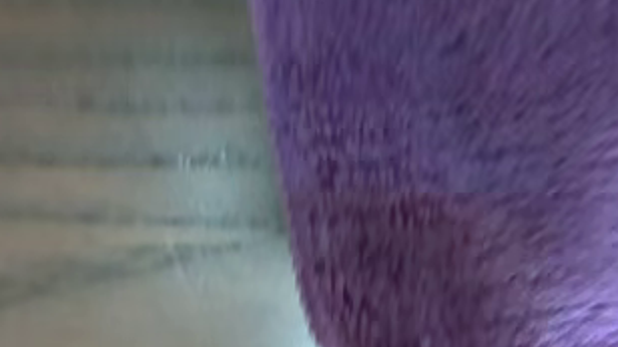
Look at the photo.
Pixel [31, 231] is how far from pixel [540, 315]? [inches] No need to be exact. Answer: 3 in
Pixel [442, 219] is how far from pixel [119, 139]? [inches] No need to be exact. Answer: 2 in
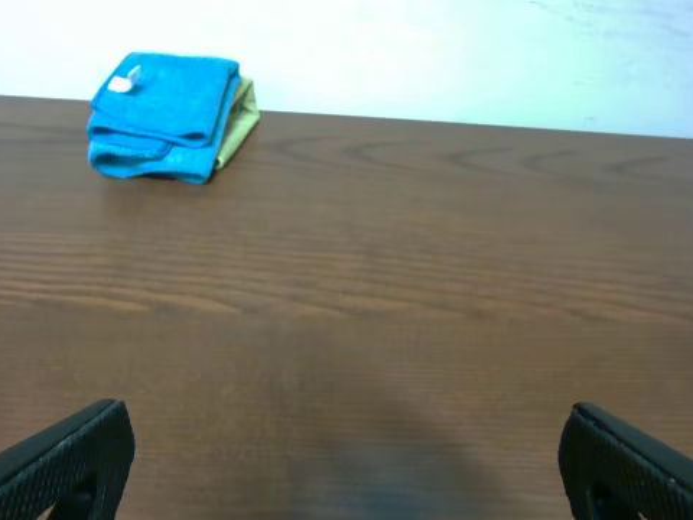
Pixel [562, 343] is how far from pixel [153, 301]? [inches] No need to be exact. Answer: 11 in
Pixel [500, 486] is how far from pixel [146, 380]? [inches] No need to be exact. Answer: 8 in
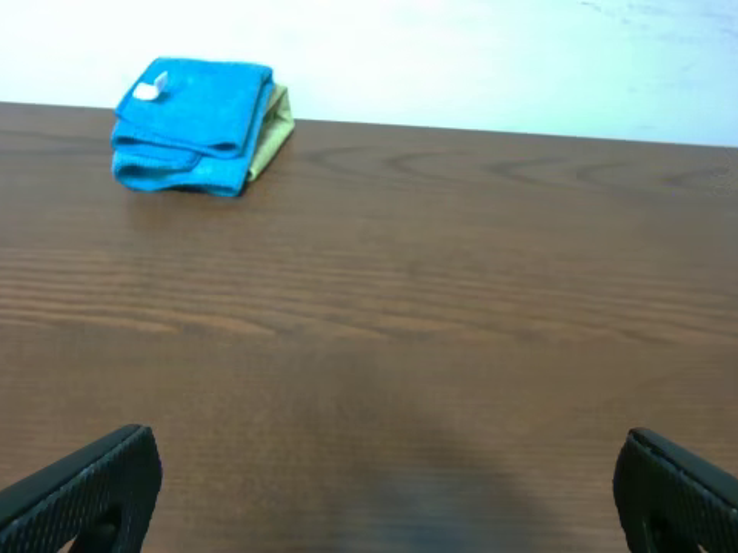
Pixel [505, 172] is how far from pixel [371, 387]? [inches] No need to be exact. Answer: 13 in
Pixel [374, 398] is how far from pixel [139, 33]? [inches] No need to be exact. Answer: 20 in
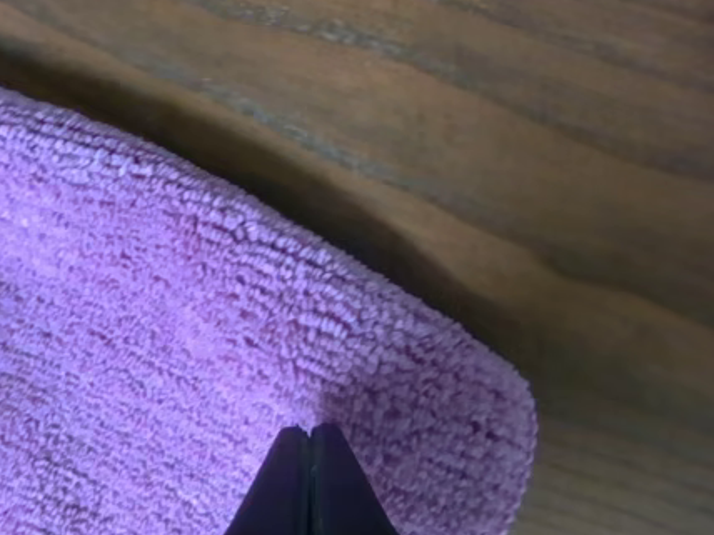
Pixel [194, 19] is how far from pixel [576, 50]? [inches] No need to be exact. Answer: 3 in
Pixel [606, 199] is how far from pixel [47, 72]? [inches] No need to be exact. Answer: 5 in
